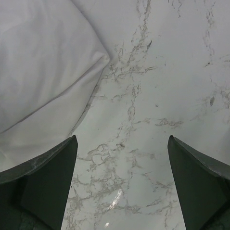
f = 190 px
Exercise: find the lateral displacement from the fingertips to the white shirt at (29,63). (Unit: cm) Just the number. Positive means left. 15.5
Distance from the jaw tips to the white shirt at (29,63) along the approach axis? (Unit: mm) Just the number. 189
